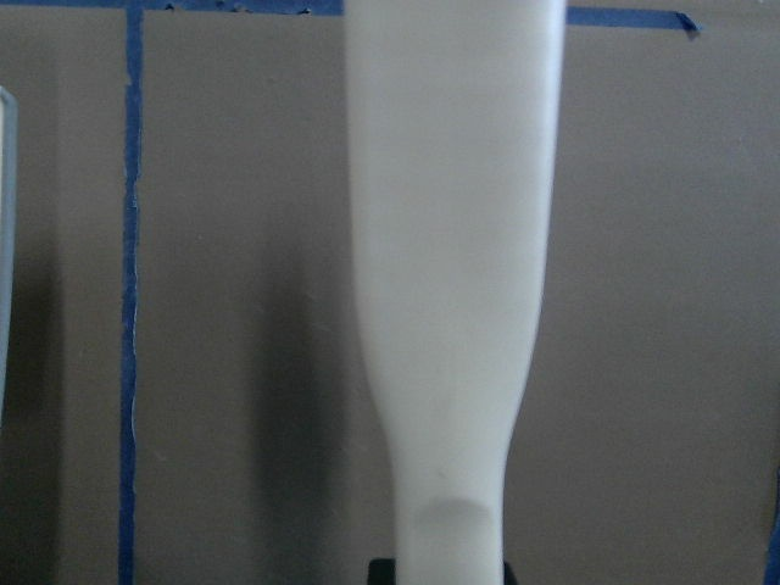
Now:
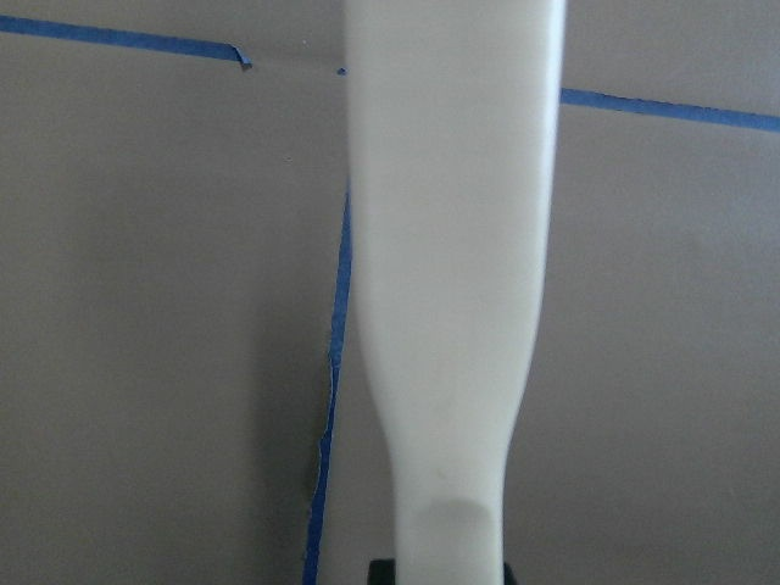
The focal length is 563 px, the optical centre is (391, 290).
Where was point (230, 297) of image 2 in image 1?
[675, 305]
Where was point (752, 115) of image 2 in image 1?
out of view
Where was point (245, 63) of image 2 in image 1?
[694, 32]
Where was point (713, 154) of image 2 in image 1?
out of view
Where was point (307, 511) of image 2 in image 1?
[764, 553]
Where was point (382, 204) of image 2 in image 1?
moved
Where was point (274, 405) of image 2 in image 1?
[726, 429]
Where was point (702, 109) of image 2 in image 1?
out of view
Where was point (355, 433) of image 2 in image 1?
out of view
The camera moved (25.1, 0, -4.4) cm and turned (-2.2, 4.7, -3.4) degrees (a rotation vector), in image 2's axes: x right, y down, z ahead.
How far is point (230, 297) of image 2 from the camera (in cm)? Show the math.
In image 1: (675, 305)
Lens distortion: small
Without the rotation = (675, 305) rotated by (2.2, -4.7, 3.4) degrees = (618, 298)
Shift in x = 618 − 230 = 388 px
Pixels from centre = 618 − 391 = 227 px
Depth = (focal length × move right − pixels from centre × move ahead) ÷ shift = (563 × 25.1 − 227 × (-4.4)) ÷ 388 = (14131.3 − (-998.8)) ÷ 388 = 15130.1 ÷ 388 = 39.0 cm
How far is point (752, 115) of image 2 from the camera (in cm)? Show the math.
In image 1: out of view, so can't triangulate
Estimated depth ≈ 39.3 cm
